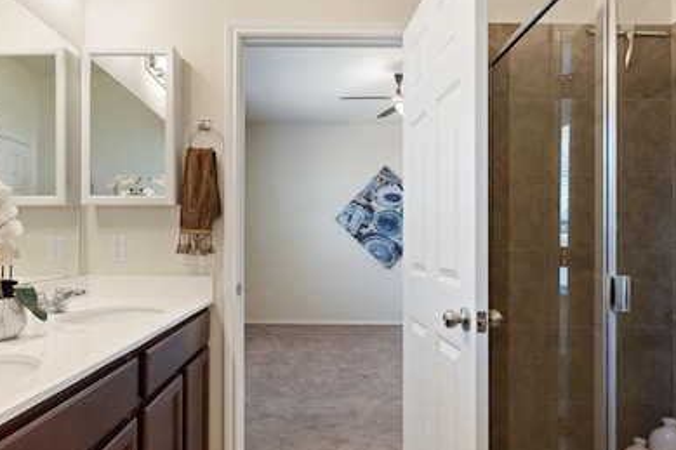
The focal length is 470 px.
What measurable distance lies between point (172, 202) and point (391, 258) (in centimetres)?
439

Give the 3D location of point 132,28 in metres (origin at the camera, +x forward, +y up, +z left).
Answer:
(2.10, 0.87, 0.92)

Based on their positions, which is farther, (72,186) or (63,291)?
(72,186)

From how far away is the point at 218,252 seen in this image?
205 centimetres

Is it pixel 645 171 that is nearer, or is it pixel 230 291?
pixel 645 171

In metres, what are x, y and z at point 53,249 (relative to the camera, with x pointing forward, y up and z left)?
(1.83, -0.10, 1.14)

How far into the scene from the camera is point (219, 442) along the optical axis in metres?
1.99

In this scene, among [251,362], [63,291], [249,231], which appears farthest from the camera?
[249,231]

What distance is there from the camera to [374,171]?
617cm

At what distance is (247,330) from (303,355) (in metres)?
1.27

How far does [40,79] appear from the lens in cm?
180

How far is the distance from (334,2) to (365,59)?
194 cm

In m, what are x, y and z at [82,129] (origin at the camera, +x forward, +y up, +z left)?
(2.00, 0.41, 1.11)

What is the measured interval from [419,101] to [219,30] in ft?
3.20

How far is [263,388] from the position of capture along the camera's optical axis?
352cm

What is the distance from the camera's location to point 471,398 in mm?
1246

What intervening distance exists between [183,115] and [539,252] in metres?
1.64

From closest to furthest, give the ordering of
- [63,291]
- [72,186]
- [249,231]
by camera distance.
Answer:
[63,291], [72,186], [249,231]

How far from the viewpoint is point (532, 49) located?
1962 mm

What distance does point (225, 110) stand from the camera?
2082 millimetres

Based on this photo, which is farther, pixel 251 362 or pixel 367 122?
pixel 367 122

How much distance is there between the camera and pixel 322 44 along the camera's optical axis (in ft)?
7.12

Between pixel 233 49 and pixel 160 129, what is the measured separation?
18.9 inches
